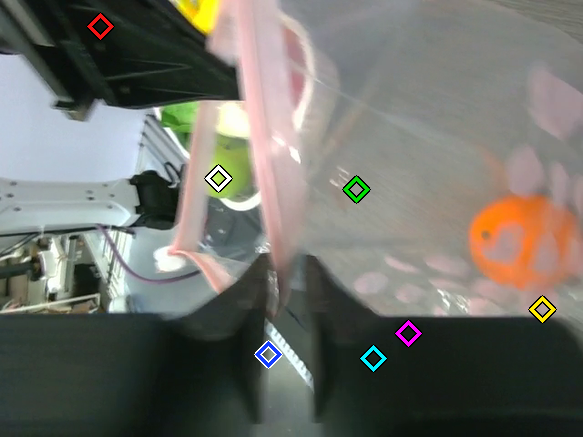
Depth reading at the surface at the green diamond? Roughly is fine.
17 inches

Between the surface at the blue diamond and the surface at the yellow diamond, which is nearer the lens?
The surface at the yellow diamond

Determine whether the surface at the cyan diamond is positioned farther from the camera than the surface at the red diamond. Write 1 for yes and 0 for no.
0

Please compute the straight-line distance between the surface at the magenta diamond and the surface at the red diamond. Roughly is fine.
8 inches

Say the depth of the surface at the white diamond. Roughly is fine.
17 inches

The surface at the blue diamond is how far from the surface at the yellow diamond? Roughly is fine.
16 inches

